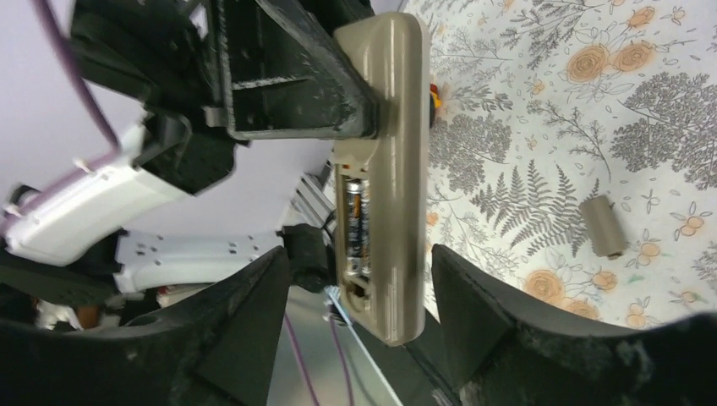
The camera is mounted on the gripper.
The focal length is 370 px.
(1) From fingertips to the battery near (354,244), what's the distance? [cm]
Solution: 0.5cm
